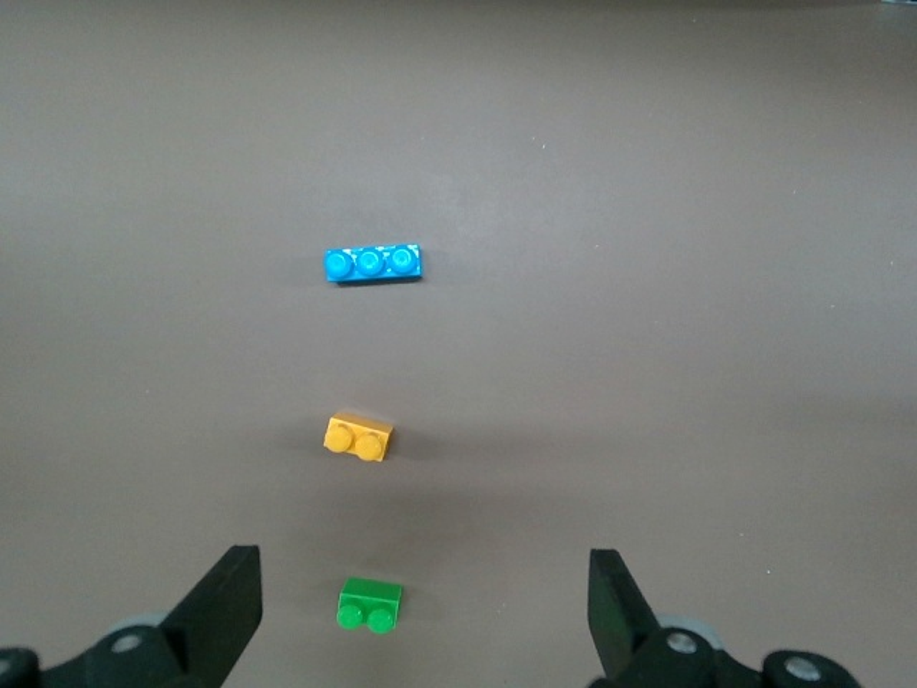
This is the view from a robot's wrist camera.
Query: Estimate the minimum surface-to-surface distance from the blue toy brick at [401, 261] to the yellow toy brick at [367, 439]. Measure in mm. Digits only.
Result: 138
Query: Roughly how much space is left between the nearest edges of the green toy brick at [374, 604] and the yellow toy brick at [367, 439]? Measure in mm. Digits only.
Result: 147
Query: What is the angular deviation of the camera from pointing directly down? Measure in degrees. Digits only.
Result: 4
